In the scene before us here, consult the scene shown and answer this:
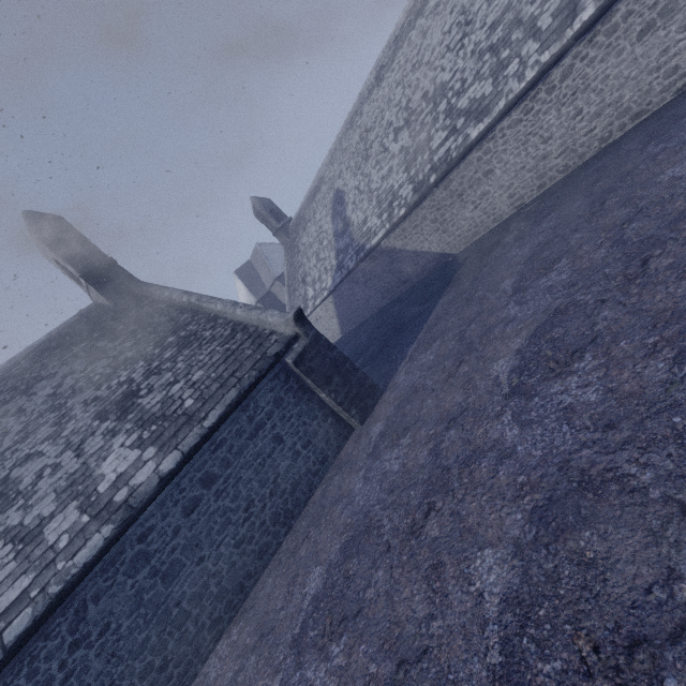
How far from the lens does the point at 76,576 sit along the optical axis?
19.1 feet

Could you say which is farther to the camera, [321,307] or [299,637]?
[321,307]

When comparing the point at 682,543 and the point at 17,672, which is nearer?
the point at 682,543

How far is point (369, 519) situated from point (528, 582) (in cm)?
297

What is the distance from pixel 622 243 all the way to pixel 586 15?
709cm

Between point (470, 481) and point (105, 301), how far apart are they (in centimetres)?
1359

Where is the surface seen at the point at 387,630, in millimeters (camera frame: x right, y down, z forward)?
(494, 3196, 3809)

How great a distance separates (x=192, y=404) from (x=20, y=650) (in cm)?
459

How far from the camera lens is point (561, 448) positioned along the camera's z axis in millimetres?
3775

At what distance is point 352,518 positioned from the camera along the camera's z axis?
6.06 metres

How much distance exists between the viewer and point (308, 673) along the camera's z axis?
4.25 meters

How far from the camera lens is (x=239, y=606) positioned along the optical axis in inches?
270

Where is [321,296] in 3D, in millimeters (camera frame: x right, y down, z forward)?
(-1464, -3107, 22859)

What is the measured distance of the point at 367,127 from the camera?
18.3 m

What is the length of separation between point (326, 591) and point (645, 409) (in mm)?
4786

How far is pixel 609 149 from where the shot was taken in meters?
9.55

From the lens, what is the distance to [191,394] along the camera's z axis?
8281 mm

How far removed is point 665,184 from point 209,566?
36.2 feet

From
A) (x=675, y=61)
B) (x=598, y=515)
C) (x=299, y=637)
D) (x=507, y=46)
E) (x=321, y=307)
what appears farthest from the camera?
(x=321, y=307)

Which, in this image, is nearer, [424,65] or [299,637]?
[299,637]

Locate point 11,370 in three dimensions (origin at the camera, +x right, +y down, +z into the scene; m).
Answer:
(-10.65, 0.88, 11.01)

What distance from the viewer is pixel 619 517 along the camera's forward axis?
2861 mm

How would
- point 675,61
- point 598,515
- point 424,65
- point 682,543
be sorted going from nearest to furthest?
point 682,543
point 598,515
point 675,61
point 424,65
